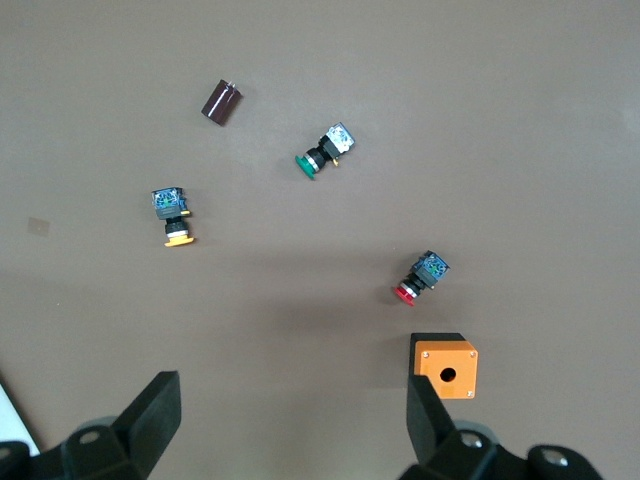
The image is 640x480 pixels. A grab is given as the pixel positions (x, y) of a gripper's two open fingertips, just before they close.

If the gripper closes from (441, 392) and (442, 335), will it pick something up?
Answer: Yes

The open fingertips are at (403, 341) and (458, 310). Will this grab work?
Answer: No

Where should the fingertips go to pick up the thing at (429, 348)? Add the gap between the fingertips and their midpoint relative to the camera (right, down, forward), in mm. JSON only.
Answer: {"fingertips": [[425, 374], [478, 342]], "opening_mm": 87, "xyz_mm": [184, 168, 551]}

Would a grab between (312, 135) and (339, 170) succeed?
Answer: Yes

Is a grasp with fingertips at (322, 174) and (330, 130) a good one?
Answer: No

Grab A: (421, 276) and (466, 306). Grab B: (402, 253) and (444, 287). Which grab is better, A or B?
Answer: B

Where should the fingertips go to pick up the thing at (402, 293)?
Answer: [[394, 295], [444, 257]]

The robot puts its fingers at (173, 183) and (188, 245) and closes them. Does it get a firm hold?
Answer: Yes

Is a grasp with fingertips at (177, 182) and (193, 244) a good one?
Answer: Yes

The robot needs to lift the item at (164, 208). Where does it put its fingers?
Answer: [[157, 220], [199, 210]]

